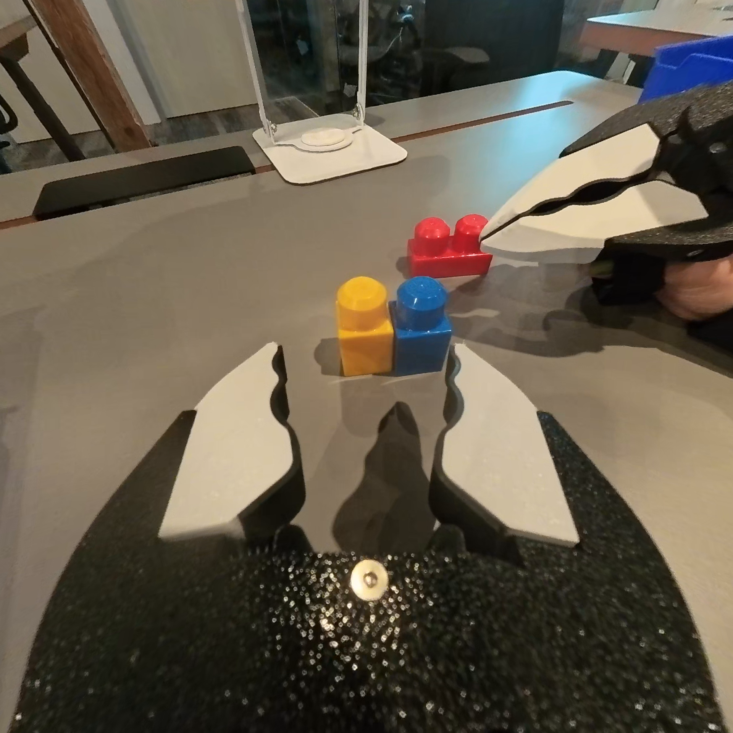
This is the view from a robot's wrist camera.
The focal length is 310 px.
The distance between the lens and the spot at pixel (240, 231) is 31.2 cm.
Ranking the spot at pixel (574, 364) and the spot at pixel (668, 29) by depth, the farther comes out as the spot at pixel (668, 29).
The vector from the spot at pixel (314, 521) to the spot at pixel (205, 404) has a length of 9.0 cm.
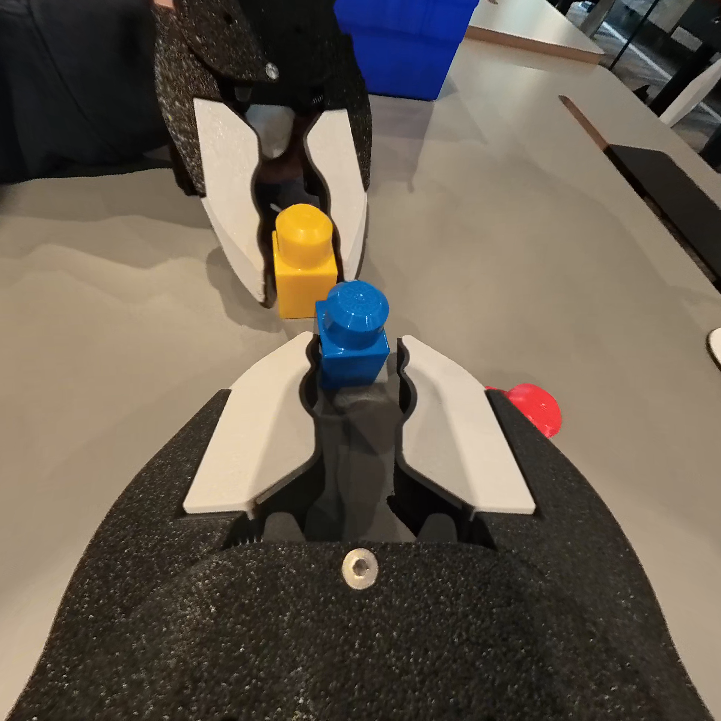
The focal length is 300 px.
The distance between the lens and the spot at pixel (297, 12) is 14.0 cm.
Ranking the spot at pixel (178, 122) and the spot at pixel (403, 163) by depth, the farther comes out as the spot at pixel (403, 163).
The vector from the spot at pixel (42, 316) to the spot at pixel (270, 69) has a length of 16.7 cm.
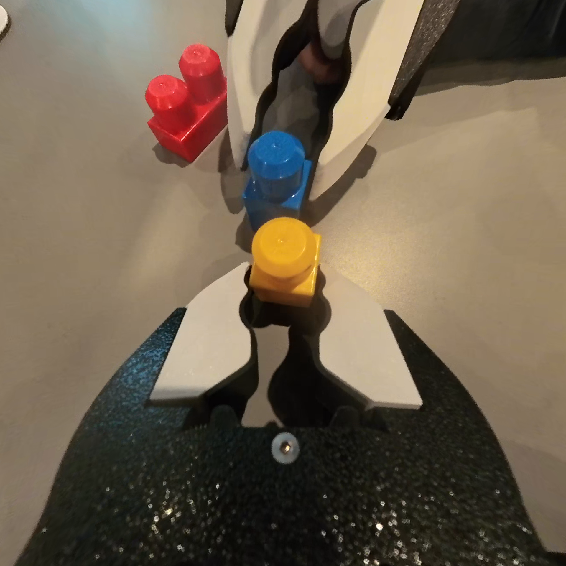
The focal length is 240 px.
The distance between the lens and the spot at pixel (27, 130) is 18.7 cm.
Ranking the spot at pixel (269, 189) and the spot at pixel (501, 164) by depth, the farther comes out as the spot at pixel (501, 164).
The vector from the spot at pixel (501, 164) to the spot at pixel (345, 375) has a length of 20.7 cm.
